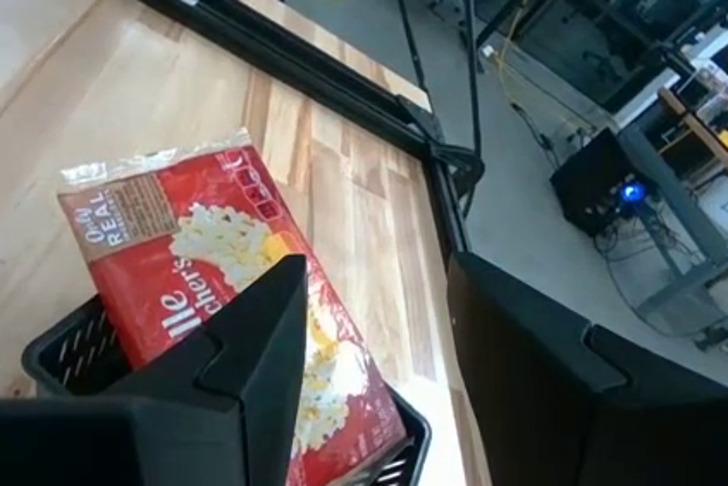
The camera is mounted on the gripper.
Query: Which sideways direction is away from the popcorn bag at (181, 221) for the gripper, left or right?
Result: Right.
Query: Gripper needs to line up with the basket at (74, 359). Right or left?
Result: Left.
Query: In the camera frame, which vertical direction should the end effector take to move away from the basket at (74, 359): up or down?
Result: Up.
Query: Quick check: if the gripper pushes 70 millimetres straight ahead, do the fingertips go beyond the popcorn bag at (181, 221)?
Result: No.
